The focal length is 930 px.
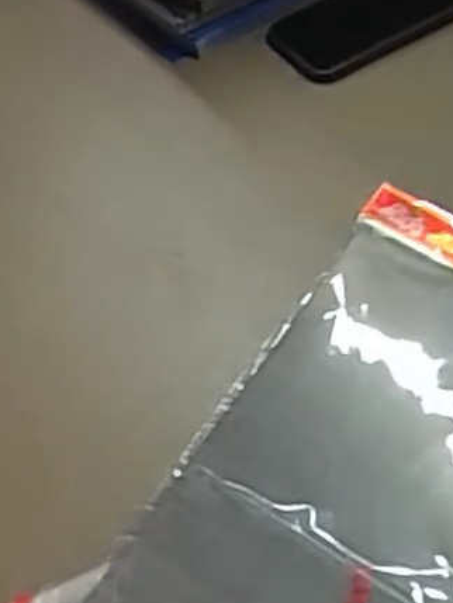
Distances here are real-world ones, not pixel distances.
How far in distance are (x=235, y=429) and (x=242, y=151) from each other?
9.31 inches

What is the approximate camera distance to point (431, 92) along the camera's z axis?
0.735 m

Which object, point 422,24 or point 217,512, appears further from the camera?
point 422,24

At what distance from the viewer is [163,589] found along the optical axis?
49.2cm

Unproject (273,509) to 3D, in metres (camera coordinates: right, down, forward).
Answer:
(0.024, 0.107, 0.502)

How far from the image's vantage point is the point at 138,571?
0.497 m

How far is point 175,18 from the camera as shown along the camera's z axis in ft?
2.364

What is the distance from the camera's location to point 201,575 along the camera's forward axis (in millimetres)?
493

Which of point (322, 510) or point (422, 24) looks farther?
point (422, 24)

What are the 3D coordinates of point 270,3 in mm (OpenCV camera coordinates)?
(38, -255, 779)

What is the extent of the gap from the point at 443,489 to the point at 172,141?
38.0 cm

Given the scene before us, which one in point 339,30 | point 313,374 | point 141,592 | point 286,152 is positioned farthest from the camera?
point 339,30

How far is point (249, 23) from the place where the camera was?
774 mm

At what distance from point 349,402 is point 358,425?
15 mm

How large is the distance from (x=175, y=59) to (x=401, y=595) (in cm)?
45.7

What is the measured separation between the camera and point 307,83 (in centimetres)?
74.5

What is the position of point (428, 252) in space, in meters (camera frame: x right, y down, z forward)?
(0.126, -0.032, 0.595)

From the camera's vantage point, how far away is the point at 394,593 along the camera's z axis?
1.542 feet

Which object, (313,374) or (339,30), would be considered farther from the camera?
(339,30)

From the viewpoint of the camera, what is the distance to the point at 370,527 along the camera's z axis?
0.490 metres

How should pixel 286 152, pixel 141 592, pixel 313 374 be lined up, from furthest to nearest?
pixel 286 152 > pixel 313 374 > pixel 141 592

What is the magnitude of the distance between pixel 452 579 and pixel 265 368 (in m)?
0.152

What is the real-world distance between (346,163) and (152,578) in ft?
1.050
